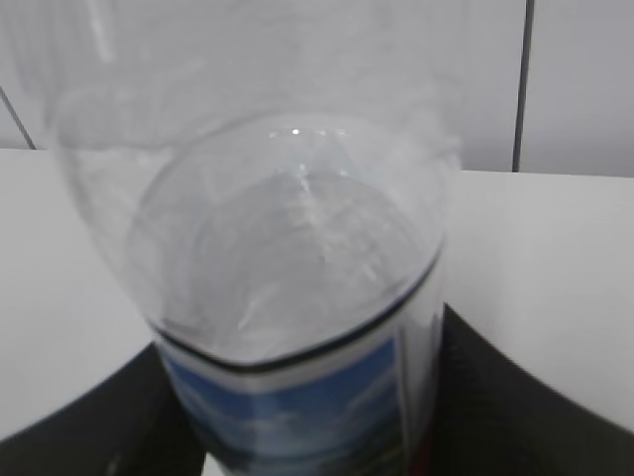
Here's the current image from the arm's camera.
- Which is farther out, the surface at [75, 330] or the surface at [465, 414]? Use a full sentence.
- Between the surface at [75, 330] and the surface at [465, 414], the greater distance from the camera belongs to the surface at [75, 330].
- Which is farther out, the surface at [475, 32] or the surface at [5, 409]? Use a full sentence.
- Between the surface at [475, 32] and the surface at [5, 409], the greater distance from the camera belongs to the surface at [475, 32].
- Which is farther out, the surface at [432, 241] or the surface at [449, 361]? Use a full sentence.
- Between the surface at [432, 241] and the surface at [449, 361], the greater distance from the camera belongs to the surface at [432, 241].
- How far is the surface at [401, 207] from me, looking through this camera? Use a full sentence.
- Seen from the camera, the surface at [401, 207] lies at a depth of 283 mm.
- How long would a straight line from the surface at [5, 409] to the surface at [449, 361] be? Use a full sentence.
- The 3D distance between the surface at [5, 409] and the surface at [449, 361] comes to 228 mm.
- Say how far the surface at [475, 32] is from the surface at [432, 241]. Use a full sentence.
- distance from the surface at [475, 32] to the surface at [432, 241] is roughly 115 mm
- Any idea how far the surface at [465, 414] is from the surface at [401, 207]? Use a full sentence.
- The distance of the surface at [465, 414] from the surface at [401, 207] is about 210 mm.
